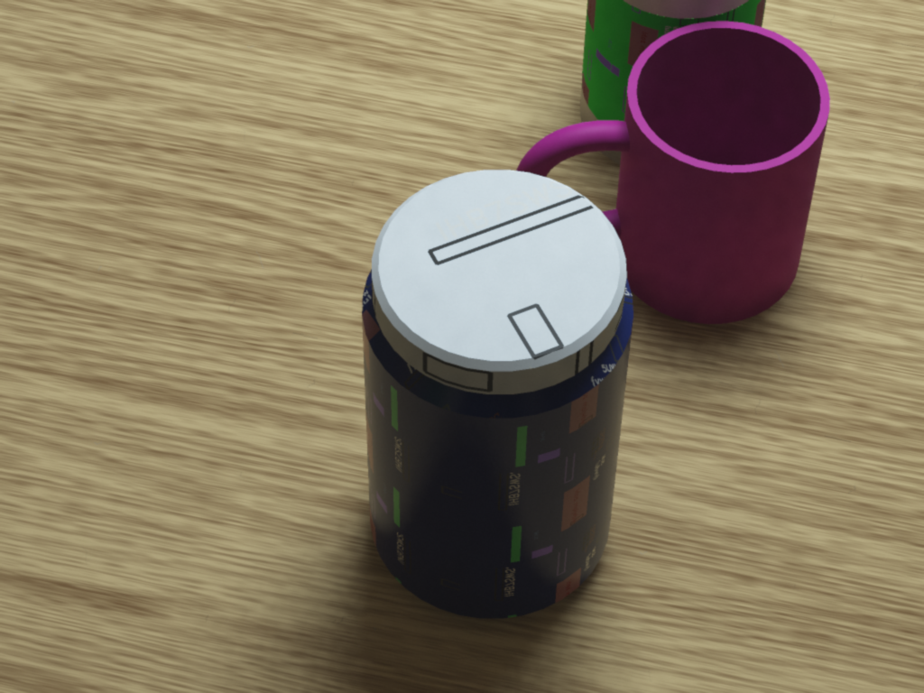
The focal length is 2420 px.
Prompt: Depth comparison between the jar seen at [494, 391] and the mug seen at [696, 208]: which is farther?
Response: mug

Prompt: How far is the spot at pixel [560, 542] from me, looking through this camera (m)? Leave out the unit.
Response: 0.729

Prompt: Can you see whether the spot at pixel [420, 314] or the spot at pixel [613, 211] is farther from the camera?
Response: spot at pixel [613, 211]

